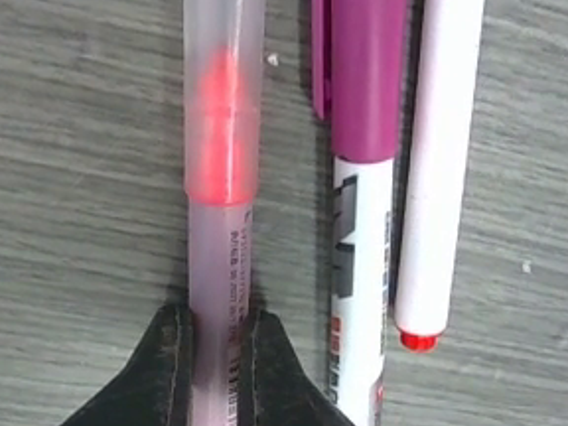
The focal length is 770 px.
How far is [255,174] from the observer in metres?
0.127

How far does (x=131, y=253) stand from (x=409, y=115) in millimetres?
56

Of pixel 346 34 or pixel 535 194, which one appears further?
pixel 535 194

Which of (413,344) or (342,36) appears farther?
(413,344)

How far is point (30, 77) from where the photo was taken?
12.5cm

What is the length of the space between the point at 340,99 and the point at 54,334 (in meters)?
0.071

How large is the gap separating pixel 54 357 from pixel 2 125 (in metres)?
0.048

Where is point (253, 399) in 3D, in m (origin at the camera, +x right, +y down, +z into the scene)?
(-0.004, 0.024, 0.097)

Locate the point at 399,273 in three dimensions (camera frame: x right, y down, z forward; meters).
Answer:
(0.021, 0.011, 0.145)

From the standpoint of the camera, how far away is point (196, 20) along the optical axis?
113mm

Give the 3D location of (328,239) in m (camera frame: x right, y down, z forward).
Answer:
(0.008, 0.005, 0.146)

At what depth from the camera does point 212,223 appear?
0.128 metres

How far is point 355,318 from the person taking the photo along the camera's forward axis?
0.471 feet

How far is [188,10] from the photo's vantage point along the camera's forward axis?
114 millimetres

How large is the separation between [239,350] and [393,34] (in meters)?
0.054

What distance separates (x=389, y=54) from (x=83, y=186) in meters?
0.057

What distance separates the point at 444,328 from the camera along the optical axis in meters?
0.149

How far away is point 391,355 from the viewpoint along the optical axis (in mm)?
160

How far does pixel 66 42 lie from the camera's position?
0.405ft

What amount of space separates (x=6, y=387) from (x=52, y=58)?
0.068 m
